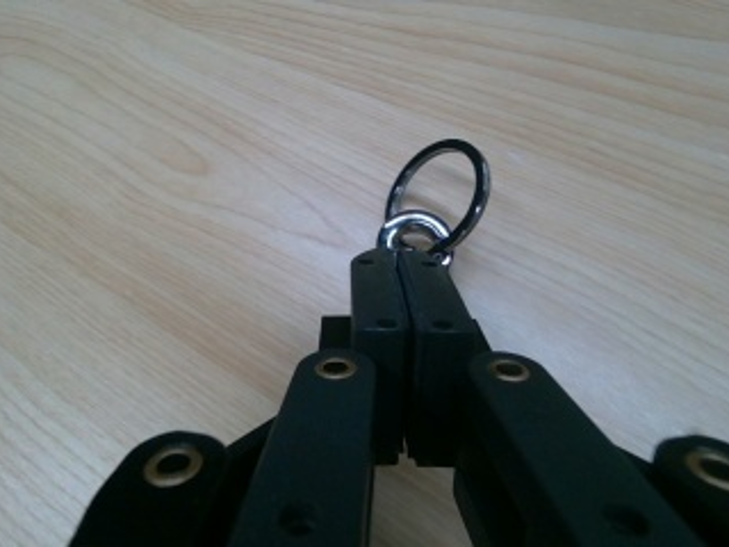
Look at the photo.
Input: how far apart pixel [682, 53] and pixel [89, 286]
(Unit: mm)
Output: around 184mm
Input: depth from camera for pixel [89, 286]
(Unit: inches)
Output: around 4.9in
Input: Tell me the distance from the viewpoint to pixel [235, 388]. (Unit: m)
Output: around 0.109m
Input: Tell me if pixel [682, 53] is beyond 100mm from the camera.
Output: yes
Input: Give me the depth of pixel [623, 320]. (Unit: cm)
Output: around 11.3cm
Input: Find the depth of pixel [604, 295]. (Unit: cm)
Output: around 11.6cm
